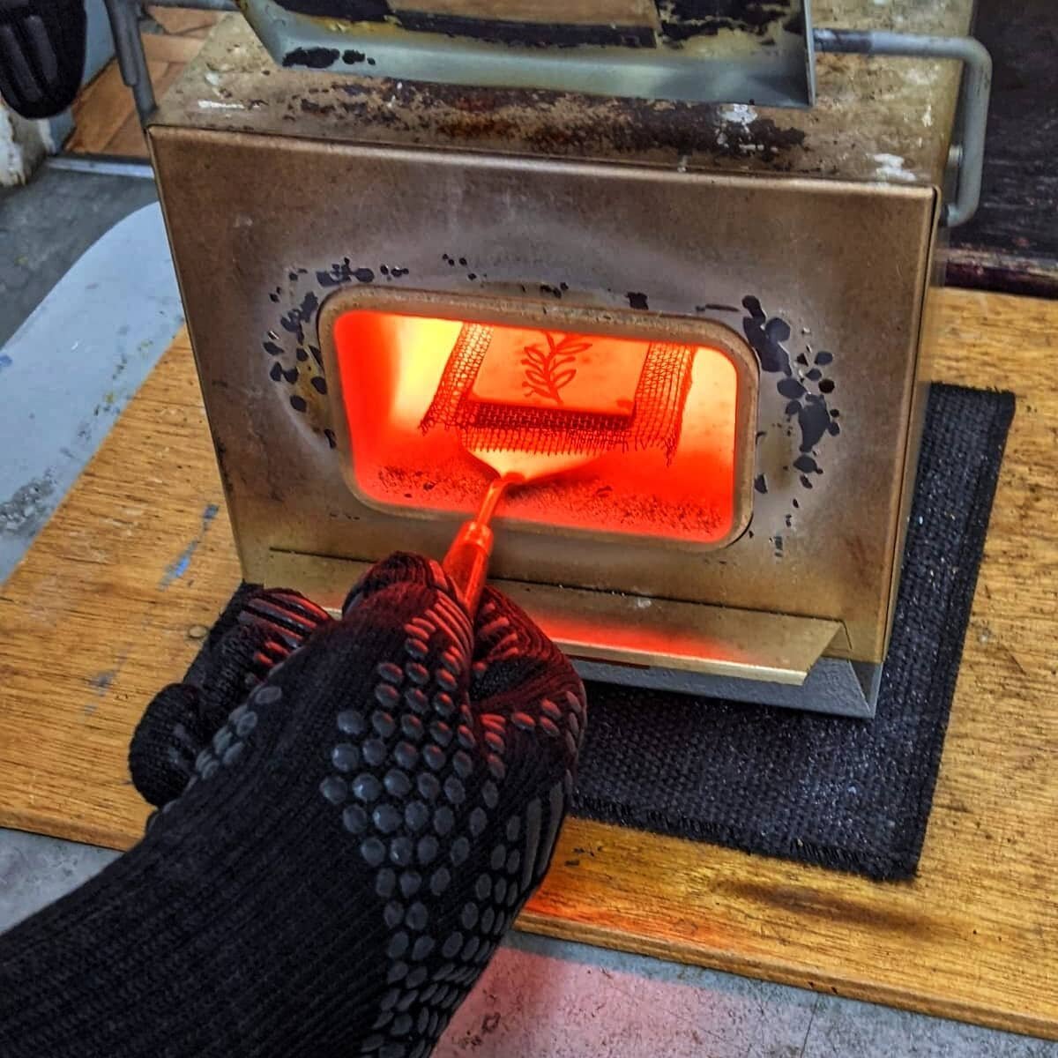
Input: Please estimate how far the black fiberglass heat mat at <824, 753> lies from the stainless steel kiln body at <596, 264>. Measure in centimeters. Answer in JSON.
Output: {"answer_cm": 26.4}
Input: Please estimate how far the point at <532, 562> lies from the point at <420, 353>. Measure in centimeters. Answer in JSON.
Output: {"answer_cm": 12.1}
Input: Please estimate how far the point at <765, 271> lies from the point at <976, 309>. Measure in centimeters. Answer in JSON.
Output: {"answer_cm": 38.6}
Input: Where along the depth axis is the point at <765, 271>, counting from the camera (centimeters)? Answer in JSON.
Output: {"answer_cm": 82.9}
